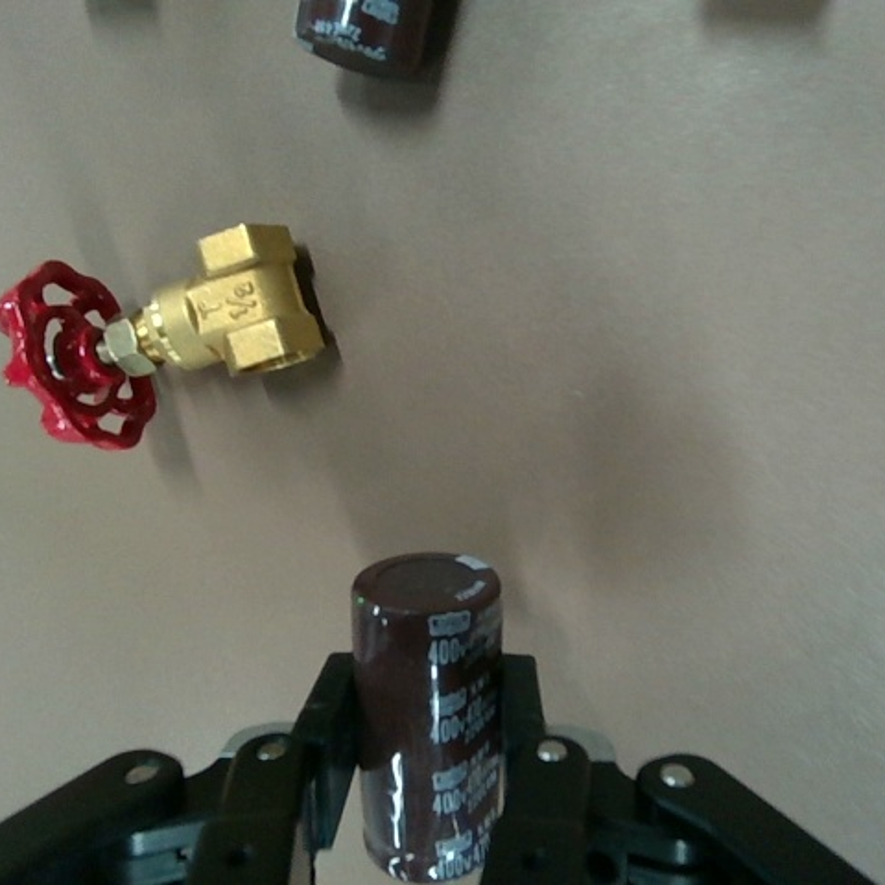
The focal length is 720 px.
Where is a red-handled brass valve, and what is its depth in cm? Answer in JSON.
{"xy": [85, 358], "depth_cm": 18.8}
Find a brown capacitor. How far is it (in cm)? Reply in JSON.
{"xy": [360, 35], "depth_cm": 15.3}
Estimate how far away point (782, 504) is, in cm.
16.6
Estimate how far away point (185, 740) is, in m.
0.241
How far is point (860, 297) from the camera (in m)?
0.153
